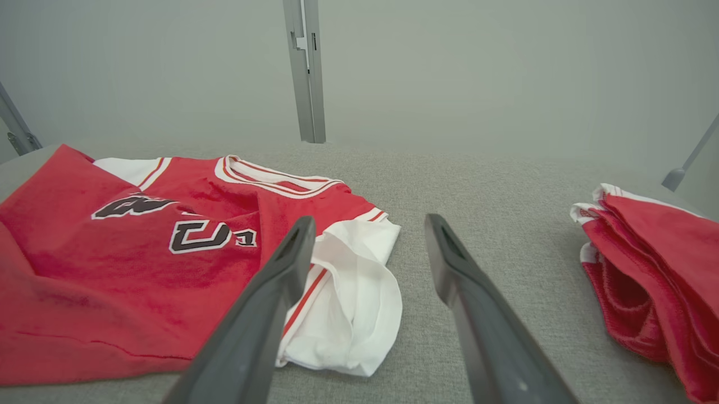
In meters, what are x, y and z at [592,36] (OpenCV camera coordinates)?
(0.488, -0.344, 0.555)

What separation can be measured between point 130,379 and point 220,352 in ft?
0.559

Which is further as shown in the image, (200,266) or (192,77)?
(192,77)

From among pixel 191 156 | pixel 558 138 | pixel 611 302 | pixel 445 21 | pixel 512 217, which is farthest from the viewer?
pixel 558 138

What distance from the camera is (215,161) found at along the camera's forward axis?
1.169ft

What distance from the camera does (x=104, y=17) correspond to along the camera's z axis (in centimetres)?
65.0

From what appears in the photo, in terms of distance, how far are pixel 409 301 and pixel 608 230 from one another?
0.167 metres

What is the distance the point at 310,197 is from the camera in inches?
11.41

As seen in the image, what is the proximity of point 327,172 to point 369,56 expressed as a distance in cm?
41.0

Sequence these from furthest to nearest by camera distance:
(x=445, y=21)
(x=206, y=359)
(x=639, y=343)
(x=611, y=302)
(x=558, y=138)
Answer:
(x=558, y=138) → (x=445, y=21) → (x=611, y=302) → (x=639, y=343) → (x=206, y=359)

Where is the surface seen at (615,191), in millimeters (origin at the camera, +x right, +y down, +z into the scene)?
(220, -8, 231)

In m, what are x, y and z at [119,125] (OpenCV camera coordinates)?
(-0.749, -0.234, 0.838)

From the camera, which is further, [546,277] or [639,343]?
[546,277]

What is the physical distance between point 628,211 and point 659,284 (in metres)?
0.070

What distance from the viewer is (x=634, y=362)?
16.9cm

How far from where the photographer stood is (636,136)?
25.67 inches

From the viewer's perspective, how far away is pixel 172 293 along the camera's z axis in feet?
0.651

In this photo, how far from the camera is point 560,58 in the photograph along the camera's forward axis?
586 millimetres

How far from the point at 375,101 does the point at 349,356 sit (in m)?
0.633

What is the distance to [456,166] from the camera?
1.247 ft

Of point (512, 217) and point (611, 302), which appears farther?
point (512, 217)

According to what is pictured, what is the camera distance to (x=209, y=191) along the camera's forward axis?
0.295 meters

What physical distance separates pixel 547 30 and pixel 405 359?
702 mm
